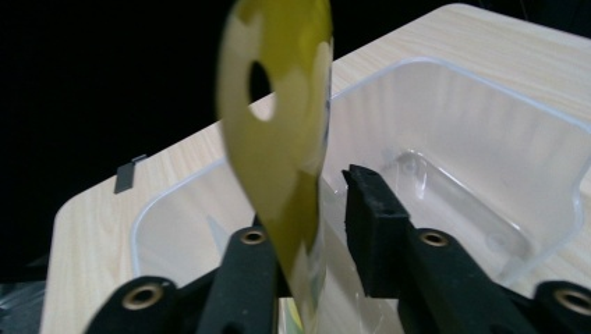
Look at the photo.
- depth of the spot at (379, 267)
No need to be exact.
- 0.07 metres.
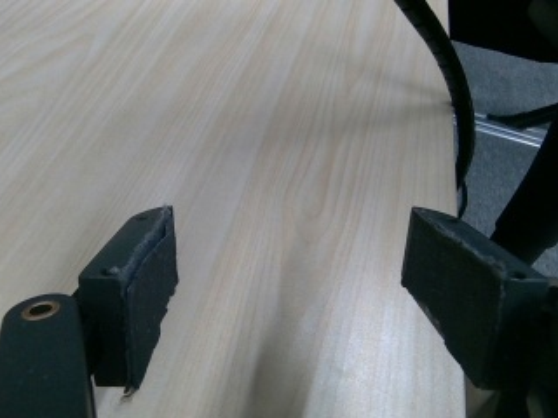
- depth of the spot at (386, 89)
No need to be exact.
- 0.25 metres.
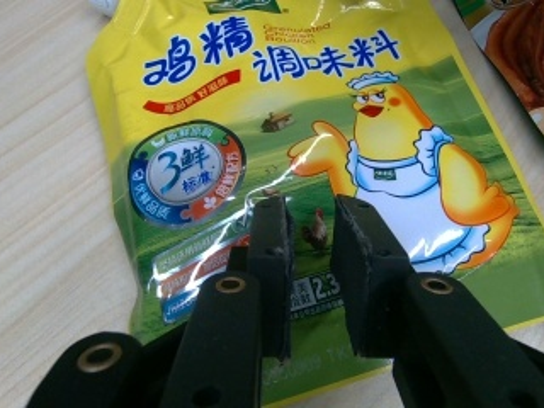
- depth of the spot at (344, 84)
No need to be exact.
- 0.14 metres.
